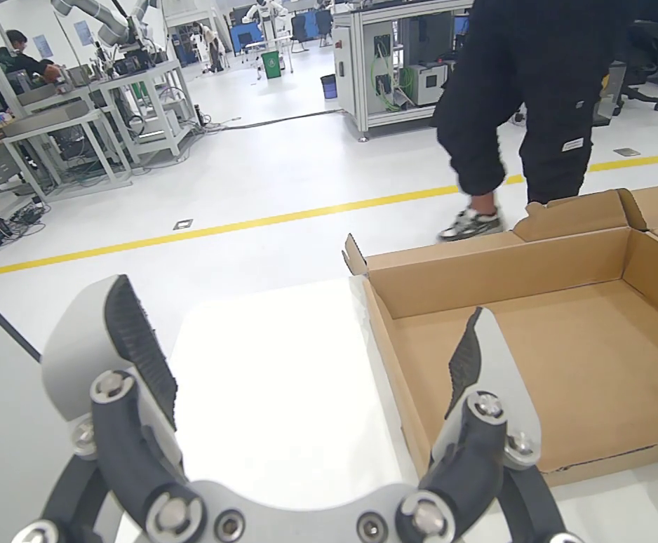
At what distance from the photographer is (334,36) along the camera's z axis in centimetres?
307.0

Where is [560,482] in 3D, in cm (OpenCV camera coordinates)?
(16.7, 15.1, 23.5)

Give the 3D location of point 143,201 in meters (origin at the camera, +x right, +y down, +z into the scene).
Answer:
(-1.546, -0.588, 2.696)

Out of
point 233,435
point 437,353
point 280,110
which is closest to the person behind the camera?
point 233,435

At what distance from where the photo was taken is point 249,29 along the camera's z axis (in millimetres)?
6080

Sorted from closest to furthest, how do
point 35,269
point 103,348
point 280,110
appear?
point 103,348
point 35,269
point 280,110

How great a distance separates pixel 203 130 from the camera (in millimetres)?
4024

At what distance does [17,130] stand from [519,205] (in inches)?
164.16

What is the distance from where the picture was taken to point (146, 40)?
329.7 cm

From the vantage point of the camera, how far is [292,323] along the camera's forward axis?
0.422 metres

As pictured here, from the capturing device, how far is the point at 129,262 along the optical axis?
1.972 m

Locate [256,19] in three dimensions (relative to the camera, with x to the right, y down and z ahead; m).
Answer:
(-1.283, -4.478, 5.973)

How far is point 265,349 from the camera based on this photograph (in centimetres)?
39.4

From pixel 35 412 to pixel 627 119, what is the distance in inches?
153.71

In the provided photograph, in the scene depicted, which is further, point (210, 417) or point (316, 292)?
point (316, 292)

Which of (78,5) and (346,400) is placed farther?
(78,5)

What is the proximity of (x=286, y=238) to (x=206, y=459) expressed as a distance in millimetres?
1700

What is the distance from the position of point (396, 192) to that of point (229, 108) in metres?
3.489

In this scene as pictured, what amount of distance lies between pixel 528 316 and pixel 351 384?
0.713 ft

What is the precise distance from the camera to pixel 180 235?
2153mm

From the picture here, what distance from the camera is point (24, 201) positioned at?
311.9 cm

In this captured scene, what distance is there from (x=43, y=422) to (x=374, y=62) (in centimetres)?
314.5

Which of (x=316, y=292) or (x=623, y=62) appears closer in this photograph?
(x=316, y=292)
